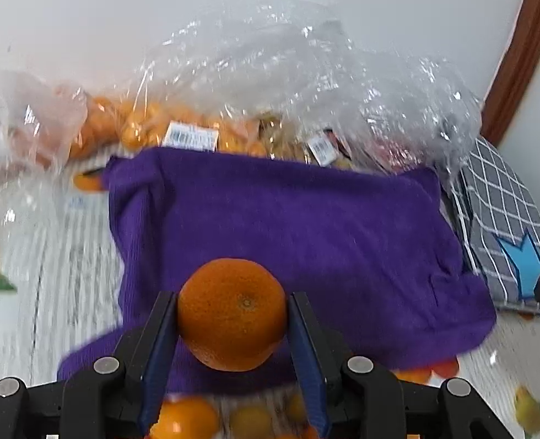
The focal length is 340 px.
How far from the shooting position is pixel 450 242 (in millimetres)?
346

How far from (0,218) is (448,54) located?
0.70 meters

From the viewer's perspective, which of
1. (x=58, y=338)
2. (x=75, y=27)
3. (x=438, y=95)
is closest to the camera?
(x=58, y=338)

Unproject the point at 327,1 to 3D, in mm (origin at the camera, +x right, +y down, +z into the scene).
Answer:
(87, -297, 395)

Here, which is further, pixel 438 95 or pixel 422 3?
pixel 422 3

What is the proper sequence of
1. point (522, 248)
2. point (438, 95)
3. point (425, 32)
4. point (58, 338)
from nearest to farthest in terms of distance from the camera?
1. point (58, 338)
2. point (438, 95)
3. point (522, 248)
4. point (425, 32)

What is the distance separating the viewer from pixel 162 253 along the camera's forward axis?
265mm

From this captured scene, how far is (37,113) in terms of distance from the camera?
249mm

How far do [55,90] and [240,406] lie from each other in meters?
0.39

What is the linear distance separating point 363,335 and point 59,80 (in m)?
0.44

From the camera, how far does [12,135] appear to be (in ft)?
0.77

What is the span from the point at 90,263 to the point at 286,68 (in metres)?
0.32

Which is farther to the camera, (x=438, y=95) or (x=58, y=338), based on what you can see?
(x=438, y=95)

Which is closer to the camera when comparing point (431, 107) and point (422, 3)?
point (431, 107)

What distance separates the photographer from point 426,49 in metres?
0.49

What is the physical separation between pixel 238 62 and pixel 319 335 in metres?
0.37

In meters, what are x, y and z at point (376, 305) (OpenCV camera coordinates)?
(0.097, 0.077, 0.289)

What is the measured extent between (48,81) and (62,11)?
0.311 ft

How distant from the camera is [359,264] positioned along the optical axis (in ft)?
1.05

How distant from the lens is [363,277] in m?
0.31

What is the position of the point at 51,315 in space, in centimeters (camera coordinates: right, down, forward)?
(-15.4, 7.0, 19.8)

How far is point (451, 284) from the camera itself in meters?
0.32

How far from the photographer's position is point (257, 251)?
0.965ft
